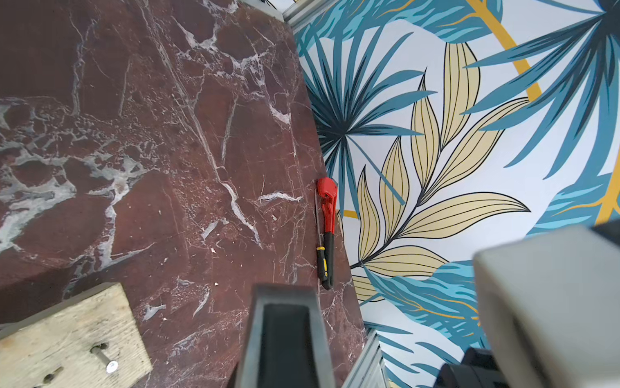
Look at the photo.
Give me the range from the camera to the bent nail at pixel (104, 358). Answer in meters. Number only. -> 0.189
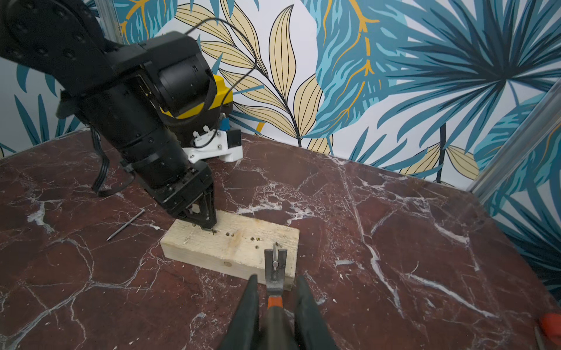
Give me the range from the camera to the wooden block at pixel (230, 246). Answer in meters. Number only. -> 0.292
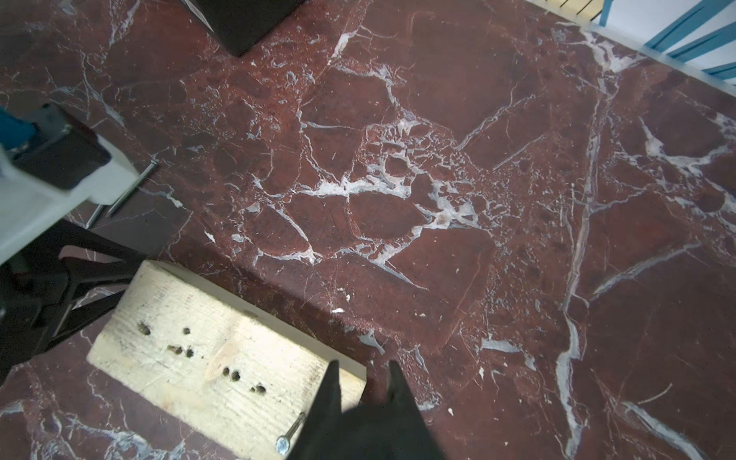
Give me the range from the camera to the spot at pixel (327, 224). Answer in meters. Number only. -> 0.254
